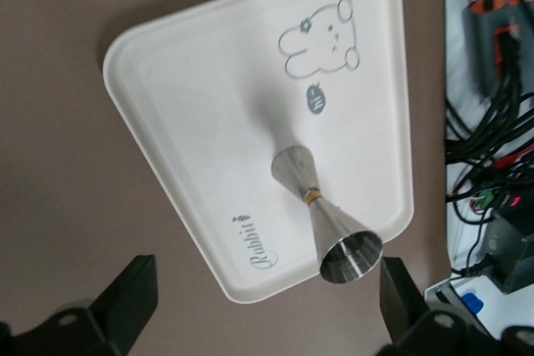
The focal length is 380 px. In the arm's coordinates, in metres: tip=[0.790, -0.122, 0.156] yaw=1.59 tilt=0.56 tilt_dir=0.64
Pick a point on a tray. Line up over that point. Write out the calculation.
Tray: pixel (192, 92)
Spot straight below the gripper: (207, 119)
Offset right in the picture ≈ -0.008 m
Offset up in the picture ≈ 0.024 m
Picture right, in the arm's axes = (cos(yaw), sin(yaw)) = (cos(1.59), sin(1.59)) = (-0.019, 1.000)
Picture up, in the arm's axes = (-sin(yaw), cos(yaw)) = (-1.000, -0.019)
Move = offset right × picture right + offset up × picture up = -0.008 × (-0.019, 1.000) + 0.024 × (-1.000, -0.019) = (-0.024, -0.008) m
Goal = tip + move = (0.790, -0.122) + (-0.024, -0.008) = (0.766, -0.130) m
Length of the move = √((-0.024)² + (-0.008)²) = 0.025 m
Lined up before the move (within 0.02 m)? 0.025 ≥ 0.02, so no
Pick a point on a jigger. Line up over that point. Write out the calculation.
Jigger: pixel (323, 220)
Spot straight below the gripper: (207, 119)
Offset right in the picture ≈ 0.059 m
Offset up in the picture ≈ -0.046 m
Picture right, in the arm's axes = (cos(yaw), sin(yaw)) = (cos(1.59), sin(1.59)) = (-0.019, 1.000)
Picture up, in the arm's axes = (-sin(yaw), cos(yaw)) = (-1.000, -0.019)
Move = offset right × picture right + offset up × picture up = 0.059 × (-0.019, 1.000) + (-0.046) × (-1.000, -0.019) = (0.045, 0.060) m
Goal = tip + move = (0.790, -0.122) + (0.045, 0.060) = (0.835, -0.062) m
Length of the move = √(0.045² + 0.060²) = 0.075 m
Lined up before the move (within 0.02 m)? 0.075 ≥ 0.02, so no
